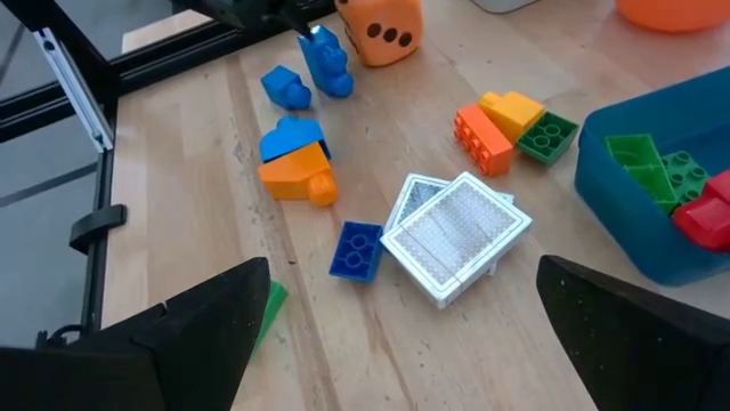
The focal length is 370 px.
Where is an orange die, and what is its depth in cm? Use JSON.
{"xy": [383, 22], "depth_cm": 40.5}
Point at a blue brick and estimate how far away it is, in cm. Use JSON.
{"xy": [358, 251], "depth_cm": 29.2}
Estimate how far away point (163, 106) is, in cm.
48.9
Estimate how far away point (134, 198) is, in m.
0.41
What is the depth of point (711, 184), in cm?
19.4
